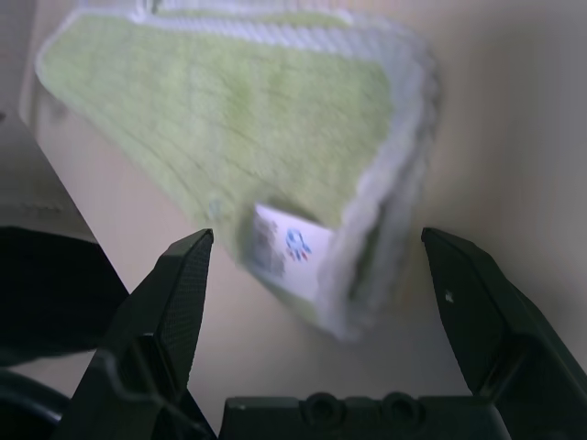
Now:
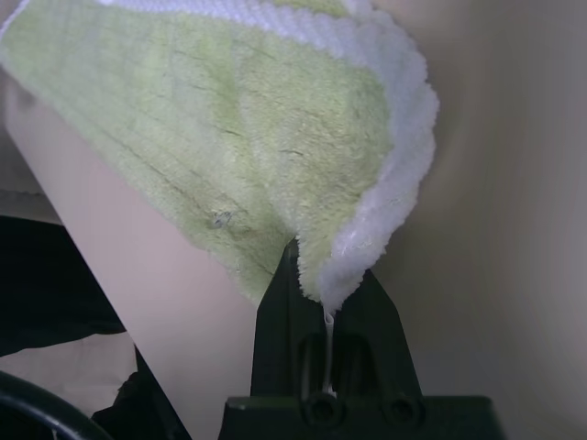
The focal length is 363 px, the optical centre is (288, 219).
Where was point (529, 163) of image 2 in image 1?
[492, 158]
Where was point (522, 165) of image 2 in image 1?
[486, 160]
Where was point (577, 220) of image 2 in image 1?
[530, 206]
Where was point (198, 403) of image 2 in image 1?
[209, 383]
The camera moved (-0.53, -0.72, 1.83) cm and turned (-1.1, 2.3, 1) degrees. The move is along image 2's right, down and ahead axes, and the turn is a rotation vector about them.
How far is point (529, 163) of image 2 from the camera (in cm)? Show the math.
Same point in image 1: (492, 158)
Lens distortion: small
Corrected for the turn = (492, 158) rotated by (1.1, -2.3, -1) degrees = (473, 149)
Parallax in x = 473 - 529 = -56 px
Pixels from centre = 473 - 288 = 185 px
Depth = (focal length * move right - pixels from centre * move ahead) / parallax = (363 * (-0.53) - 185 * 1.83) / (-56) = (-192.39 - 338.55) / (-56) = -530.94 / (-56) = 9.5 cm
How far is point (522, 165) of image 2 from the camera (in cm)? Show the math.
Same point in image 1: (486, 160)
Lens distortion: small
Corrected for the turn = (486, 160) rotated by (1.1, -2.3, -1) degrees = (467, 151)
Parallax in x = 467 - 522 = -55 px
Pixels from centre = 467 - 288 = 179 px
Depth = (focal length * move right - pixels from centre * move ahead) / parallax = (363 * (-0.53) - 179 * 1.83) / (-55) = (-192.39 - 327.57) / (-55) = -519.96 / (-55) = 9.5 cm
